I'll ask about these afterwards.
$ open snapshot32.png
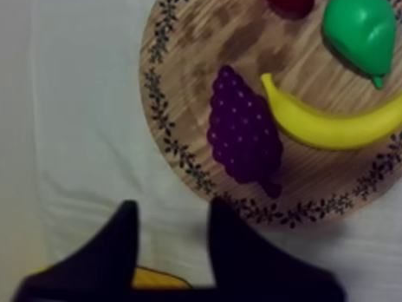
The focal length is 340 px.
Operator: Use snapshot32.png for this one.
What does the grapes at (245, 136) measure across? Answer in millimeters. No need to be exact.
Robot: 66
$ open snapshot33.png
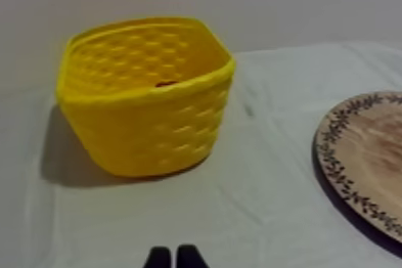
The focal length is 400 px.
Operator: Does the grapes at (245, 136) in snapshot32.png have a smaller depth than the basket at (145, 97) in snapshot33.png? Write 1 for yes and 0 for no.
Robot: 1
